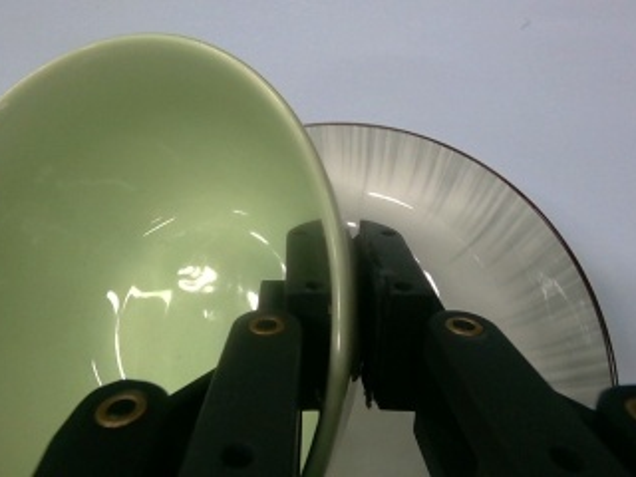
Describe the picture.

A black robotic gripper pinches the rim of a light green bowl, with a pale, dark-rimmed dish behind it on a plain, light surface.

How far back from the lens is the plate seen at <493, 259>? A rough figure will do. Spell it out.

Fifteen centimetres

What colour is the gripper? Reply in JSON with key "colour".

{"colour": "black"}

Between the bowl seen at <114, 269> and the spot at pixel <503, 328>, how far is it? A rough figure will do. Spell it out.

Fifteen centimetres

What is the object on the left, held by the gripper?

It is a shiny bowl.

